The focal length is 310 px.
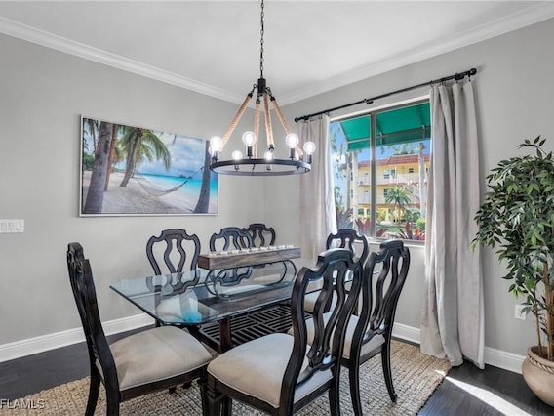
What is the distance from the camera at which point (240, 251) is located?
2.32m

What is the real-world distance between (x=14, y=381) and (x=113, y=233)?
4.43ft

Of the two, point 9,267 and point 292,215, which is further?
point 292,215

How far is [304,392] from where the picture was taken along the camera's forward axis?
1.42 m

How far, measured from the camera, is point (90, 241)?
10.1 feet

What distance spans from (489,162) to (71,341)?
4036 millimetres

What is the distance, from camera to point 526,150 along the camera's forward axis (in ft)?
7.65

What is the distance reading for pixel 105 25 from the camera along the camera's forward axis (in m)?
2.63

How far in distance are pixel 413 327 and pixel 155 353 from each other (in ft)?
8.00

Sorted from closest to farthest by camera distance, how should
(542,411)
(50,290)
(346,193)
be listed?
(542,411), (50,290), (346,193)

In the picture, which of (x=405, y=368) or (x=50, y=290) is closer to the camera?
(x=405, y=368)

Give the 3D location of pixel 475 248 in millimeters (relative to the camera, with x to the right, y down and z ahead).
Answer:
(1570, 320, 2381)

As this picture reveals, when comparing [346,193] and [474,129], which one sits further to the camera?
[346,193]

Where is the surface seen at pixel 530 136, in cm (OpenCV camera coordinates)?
(197, -56, 232)

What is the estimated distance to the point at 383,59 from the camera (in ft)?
10.1

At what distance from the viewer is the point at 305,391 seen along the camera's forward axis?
1424mm

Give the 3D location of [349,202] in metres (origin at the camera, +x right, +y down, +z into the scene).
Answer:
(0.87, -0.06, 3.67)

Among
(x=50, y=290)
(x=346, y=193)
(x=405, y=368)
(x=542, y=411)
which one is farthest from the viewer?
(x=346, y=193)

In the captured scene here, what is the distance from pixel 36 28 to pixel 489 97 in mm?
3838

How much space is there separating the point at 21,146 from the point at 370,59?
10.7 ft

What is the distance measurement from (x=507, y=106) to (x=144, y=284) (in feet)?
10.3

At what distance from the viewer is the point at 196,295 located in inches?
80.9

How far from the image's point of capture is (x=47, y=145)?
284 centimetres
